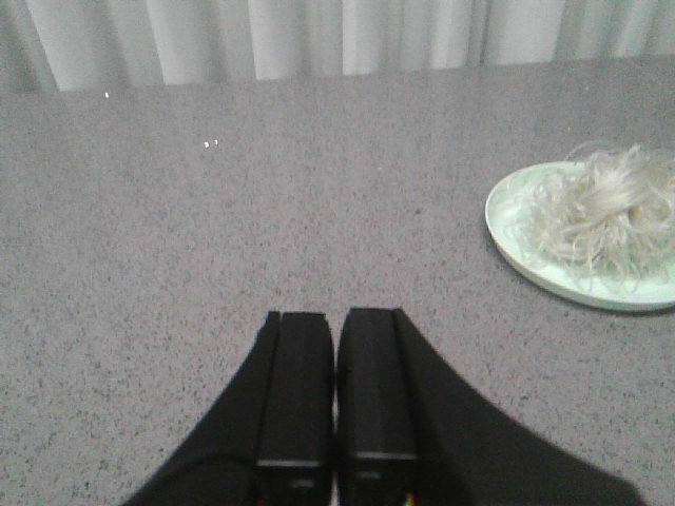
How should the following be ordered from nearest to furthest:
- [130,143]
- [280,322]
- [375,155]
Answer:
1. [280,322]
2. [375,155]
3. [130,143]

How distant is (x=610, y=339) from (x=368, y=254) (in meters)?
0.190

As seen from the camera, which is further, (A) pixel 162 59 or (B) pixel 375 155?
(A) pixel 162 59

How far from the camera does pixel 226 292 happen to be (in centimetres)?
41.7

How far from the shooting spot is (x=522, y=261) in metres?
0.414

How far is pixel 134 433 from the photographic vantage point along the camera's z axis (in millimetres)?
327

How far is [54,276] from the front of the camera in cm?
44.3

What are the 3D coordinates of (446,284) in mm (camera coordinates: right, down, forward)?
(86, 43, 411)

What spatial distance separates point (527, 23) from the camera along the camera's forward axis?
72.2cm

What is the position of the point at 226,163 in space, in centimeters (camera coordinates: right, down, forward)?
(-12.4, -7.2, 57.0)

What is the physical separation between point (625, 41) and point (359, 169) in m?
0.477

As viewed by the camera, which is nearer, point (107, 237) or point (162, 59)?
point (107, 237)

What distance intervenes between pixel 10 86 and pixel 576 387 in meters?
0.829

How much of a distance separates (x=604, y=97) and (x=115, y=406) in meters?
0.632

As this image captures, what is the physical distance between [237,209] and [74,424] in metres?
0.234

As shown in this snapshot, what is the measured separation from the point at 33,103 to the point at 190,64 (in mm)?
222

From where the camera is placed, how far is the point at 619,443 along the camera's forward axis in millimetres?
305

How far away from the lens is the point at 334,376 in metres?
0.101

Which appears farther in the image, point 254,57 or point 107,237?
point 254,57

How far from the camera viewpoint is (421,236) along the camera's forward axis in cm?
45.7

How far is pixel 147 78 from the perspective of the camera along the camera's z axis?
30.05 inches

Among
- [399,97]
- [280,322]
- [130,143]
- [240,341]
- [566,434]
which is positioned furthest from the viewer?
[399,97]

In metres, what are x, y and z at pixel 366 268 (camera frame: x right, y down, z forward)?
(0.023, 0.032, 0.430)
